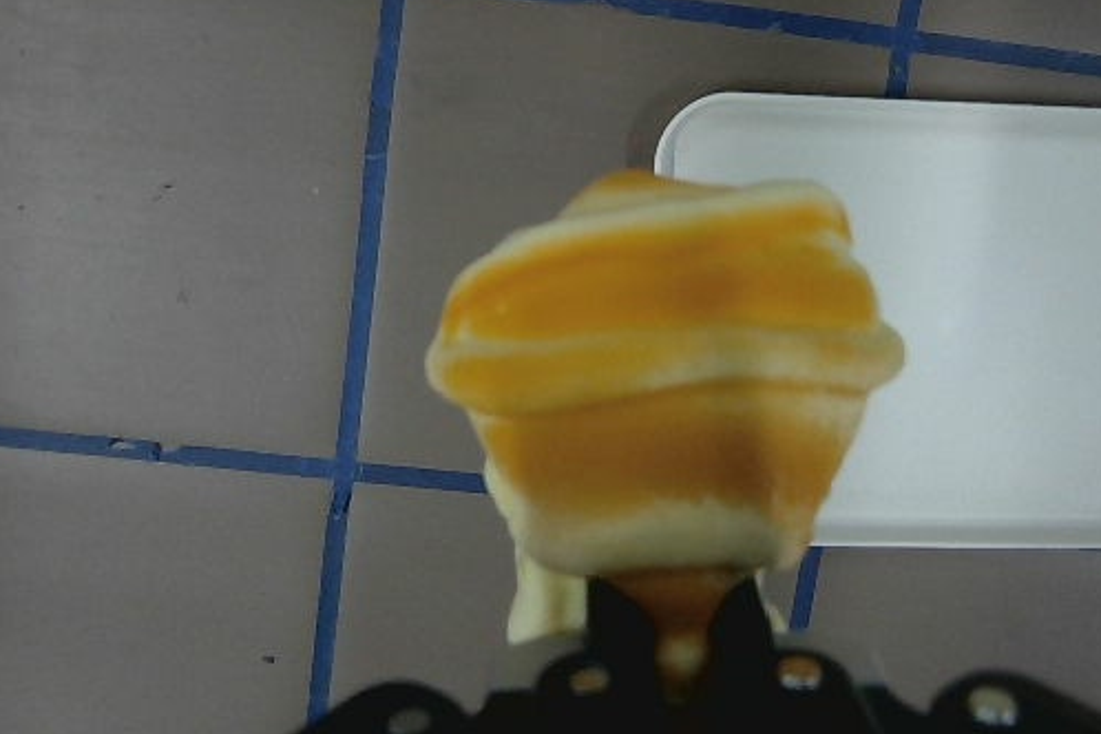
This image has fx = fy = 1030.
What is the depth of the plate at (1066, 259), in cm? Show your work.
Actual size ~ 22.4 cm
Edge pixels: (954, 544), (973, 104)
Size in pixels = sqrt((973 - 954)**2 + (544 - 104)**2) = 440 px
Depth = focal length * actual size / size in pixels = 1030 * 22.4 / 440 = 52.4 cm
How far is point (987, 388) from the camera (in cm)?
51.6
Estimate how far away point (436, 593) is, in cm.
51.7
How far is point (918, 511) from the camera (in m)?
0.525
